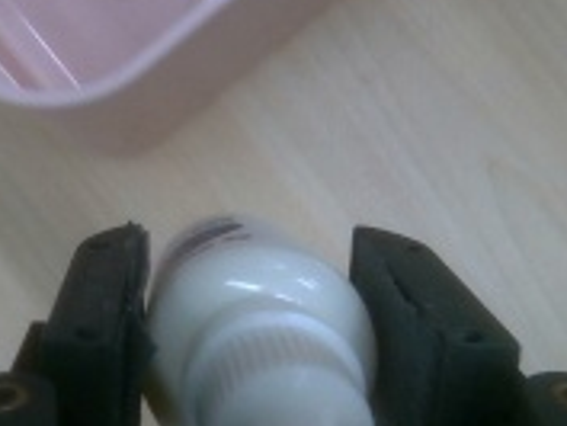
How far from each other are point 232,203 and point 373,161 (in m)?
0.054

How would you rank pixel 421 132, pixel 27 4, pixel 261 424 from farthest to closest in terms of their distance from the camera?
pixel 421 132, pixel 27 4, pixel 261 424

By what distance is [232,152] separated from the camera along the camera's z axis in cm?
25.5

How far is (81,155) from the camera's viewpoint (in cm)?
24.6

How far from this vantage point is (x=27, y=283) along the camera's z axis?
0.243 metres

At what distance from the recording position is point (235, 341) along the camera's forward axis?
0.078 meters

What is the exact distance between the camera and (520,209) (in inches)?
10.73

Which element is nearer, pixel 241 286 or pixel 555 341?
pixel 241 286

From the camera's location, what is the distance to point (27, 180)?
0.798 ft

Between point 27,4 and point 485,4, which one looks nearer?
point 27,4

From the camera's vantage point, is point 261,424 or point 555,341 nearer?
point 261,424

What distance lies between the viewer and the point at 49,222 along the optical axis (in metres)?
0.245

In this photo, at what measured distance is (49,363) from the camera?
71mm

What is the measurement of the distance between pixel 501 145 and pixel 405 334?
202 millimetres

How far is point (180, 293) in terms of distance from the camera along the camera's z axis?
87mm

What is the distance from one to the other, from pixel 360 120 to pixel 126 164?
87mm

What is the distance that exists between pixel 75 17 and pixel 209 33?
49mm

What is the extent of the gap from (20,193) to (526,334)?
194mm

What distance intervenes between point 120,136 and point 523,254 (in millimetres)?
155

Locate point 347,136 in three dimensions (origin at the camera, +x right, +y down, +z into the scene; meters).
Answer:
(0.022, -0.028, 0.262)

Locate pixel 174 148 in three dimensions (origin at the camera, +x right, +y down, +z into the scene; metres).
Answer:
(-0.040, -0.023, 0.252)

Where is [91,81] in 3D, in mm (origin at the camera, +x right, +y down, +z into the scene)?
(-70, -47, 245)

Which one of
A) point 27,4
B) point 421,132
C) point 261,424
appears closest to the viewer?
point 261,424
